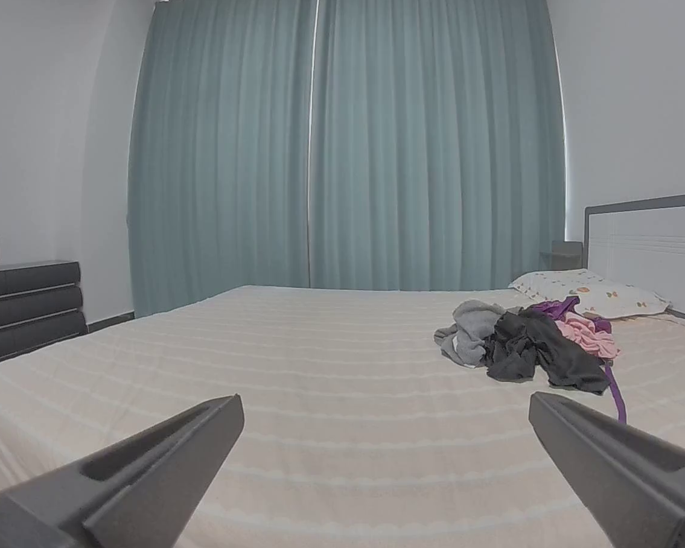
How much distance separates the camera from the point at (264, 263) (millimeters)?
approximately 2151 millimeters
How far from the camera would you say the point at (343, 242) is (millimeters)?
approximately 2014 millimeters
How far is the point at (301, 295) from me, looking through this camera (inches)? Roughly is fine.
approximately 62 inches
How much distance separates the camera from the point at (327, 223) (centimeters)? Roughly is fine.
approximately 202 centimeters
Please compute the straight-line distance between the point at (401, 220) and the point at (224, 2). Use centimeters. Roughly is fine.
approximately 232 centimeters
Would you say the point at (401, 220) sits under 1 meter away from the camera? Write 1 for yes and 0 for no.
0
